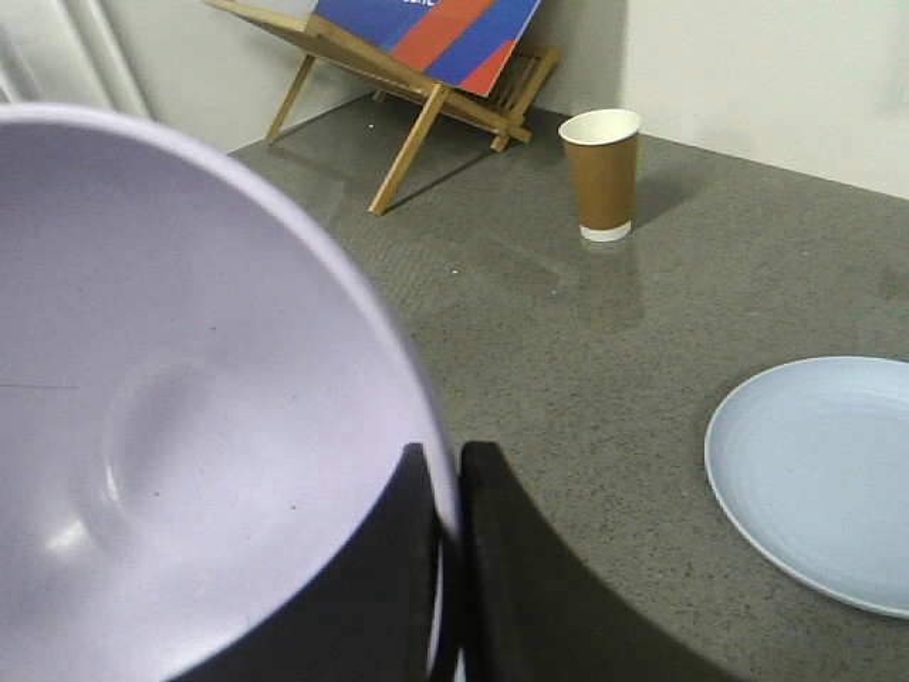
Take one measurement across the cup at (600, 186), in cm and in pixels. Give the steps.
Real size ≈ 14.9 cm
Opposite edges: (600, 110), (600, 240)
Apparent size = 240 − 110 = 130 px
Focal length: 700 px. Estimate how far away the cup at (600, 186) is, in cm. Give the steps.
Distance = focal length × real size / apparent size = 700 × 14.9 / 130 = 80.2 cm
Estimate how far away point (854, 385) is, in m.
0.555
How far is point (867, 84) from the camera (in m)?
0.755
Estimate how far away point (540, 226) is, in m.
0.875
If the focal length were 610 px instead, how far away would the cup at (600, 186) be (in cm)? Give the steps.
Distance = focal length × real size / apparent size = 610 × 14.9 / 130 = 69.9 cm
